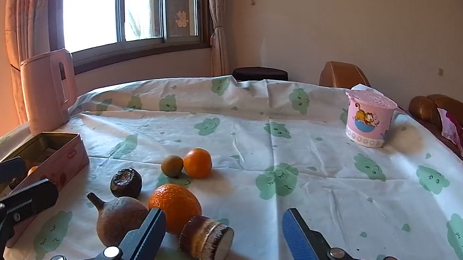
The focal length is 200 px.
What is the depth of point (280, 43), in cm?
209.9
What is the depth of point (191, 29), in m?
2.026
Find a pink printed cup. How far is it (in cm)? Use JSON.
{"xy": [371, 111], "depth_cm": 26.7}
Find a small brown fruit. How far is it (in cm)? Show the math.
Pixel: (173, 164)
Edge pixels: (161, 166), (183, 166)
Size in the image = 183 − 161 = 22 px
Real size ≈ 2.7 cm
Distance = focal length × real size / size in the image = 200 × 2.7 / 22 = 24.5 cm
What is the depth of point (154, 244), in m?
0.092
